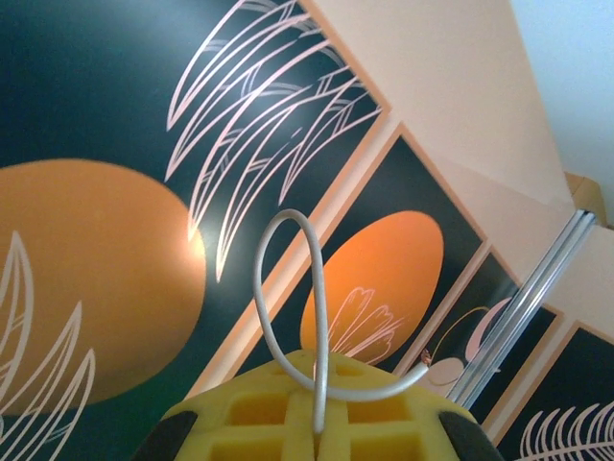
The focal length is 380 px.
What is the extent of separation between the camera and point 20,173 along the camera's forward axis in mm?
252

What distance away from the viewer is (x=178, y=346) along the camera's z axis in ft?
1.24

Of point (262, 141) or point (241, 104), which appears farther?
point (262, 141)

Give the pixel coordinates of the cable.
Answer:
(289, 288)

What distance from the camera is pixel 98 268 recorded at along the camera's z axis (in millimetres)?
304

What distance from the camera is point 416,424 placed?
0.200 ft

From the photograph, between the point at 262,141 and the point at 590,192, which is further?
the point at 590,192

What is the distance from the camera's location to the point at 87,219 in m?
0.29

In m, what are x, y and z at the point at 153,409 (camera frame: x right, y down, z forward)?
(-0.158, 0.184, 0.391)

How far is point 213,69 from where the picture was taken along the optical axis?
0.29m

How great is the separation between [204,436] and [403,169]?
434 millimetres

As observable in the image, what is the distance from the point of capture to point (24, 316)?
288 mm

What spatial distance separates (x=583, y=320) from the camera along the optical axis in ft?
2.42

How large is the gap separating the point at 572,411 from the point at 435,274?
40.7 centimetres

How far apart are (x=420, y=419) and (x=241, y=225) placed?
1.029 ft

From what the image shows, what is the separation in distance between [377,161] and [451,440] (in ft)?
1.29

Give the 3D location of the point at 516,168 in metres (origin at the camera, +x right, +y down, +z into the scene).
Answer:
(0.338, -0.102, 0.603)

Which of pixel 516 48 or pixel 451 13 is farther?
pixel 516 48
